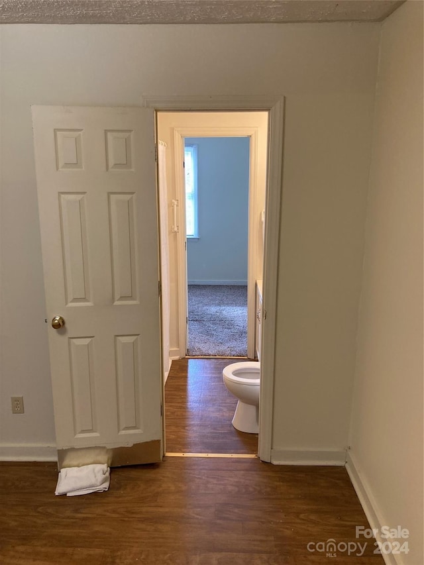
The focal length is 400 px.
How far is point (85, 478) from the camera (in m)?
2.23
